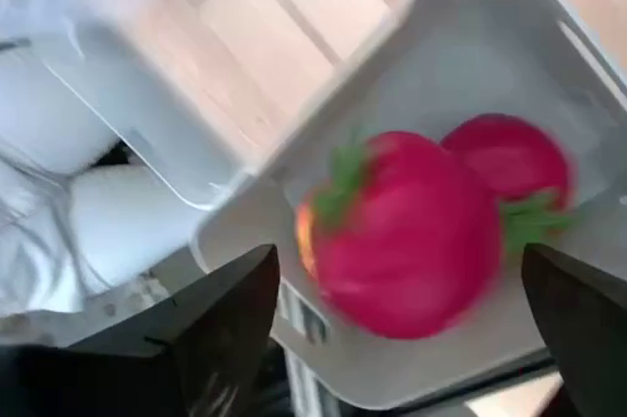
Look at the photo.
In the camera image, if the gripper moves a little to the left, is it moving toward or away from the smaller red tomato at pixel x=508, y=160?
away from
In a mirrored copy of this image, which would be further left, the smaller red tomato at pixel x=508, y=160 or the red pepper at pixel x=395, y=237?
the smaller red tomato
